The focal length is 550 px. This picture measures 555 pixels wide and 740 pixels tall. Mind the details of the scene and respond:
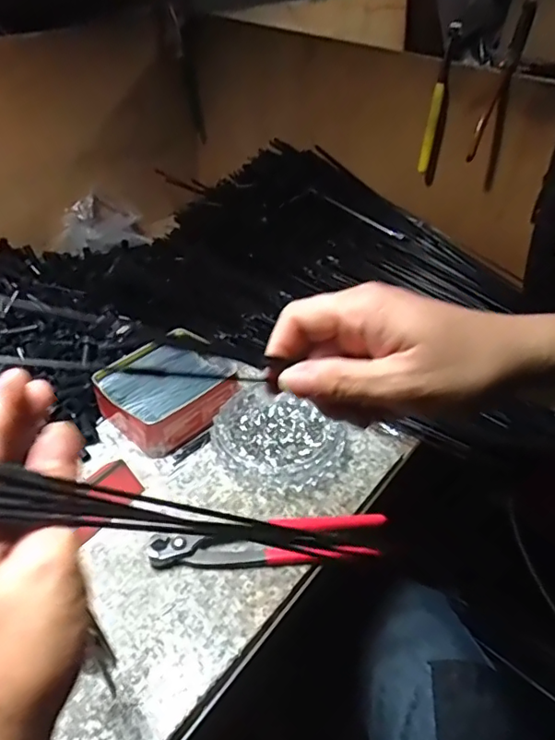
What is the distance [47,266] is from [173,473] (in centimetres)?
41.8

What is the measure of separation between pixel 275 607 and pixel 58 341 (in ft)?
1.20

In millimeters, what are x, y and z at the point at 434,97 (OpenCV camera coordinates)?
(190, -330, 663)

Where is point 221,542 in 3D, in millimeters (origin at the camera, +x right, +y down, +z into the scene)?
(-47, 146, 465)

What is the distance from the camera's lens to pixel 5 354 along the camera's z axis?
0.58 metres

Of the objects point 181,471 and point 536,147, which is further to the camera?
point 536,147

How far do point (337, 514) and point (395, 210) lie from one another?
48.1cm

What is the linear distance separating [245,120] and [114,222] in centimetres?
26.9

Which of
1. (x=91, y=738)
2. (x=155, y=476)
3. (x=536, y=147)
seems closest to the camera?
(x=91, y=738)

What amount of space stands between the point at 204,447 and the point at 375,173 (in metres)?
0.49

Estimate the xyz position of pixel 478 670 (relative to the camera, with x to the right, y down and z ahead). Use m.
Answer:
(0.196, 0.293, 0.536)

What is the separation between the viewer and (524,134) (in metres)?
0.63

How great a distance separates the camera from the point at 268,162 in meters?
0.87

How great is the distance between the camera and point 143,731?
1.179 feet

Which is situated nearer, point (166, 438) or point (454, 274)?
point (166, 438)

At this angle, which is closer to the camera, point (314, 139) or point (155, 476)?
point (155, 476)

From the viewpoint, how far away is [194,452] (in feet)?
1.78

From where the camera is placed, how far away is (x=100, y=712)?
366 millimetres

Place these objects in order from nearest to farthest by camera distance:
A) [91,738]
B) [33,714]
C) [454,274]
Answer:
[33,714]
[91,738]
[454,274]

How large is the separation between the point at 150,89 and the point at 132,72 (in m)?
0.04

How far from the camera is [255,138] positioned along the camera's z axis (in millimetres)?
893

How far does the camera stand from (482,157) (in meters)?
0.68

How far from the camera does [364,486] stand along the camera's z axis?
515 mm
